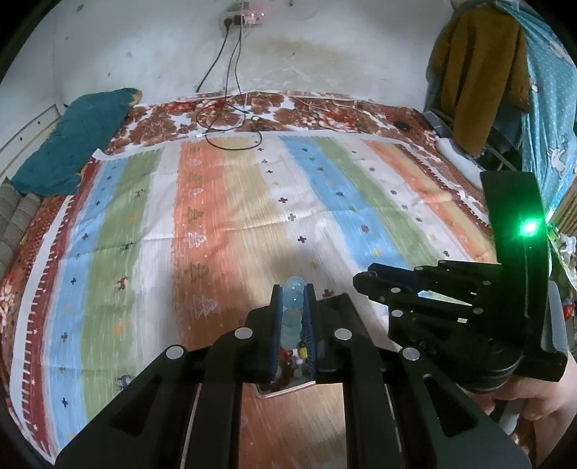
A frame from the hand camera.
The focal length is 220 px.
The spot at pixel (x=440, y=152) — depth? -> The spot at pixel (x=440, y=152) sits about 904 mm away.
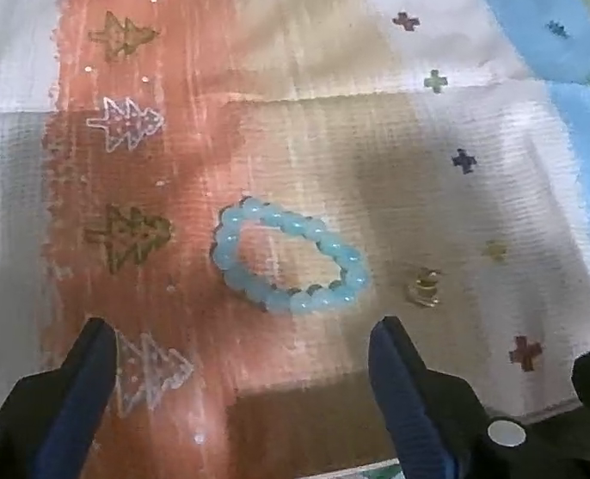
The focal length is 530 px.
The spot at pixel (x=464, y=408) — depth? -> The spot at pixel (x=464, y=408) sits about 89 mm away.
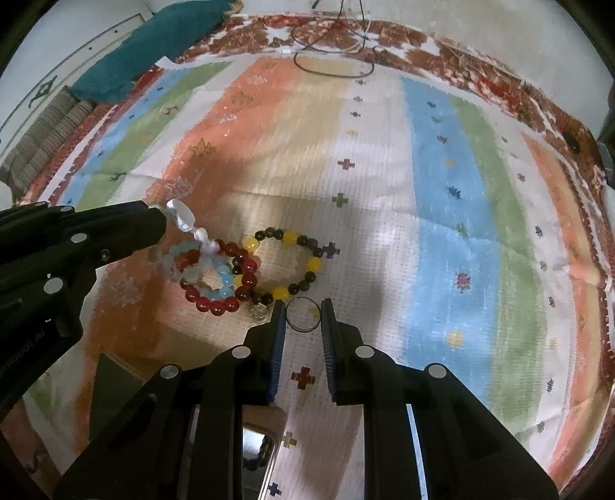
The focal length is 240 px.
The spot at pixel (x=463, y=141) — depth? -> The spot at pixel (x=463, y=141) sits about 294 mm away.
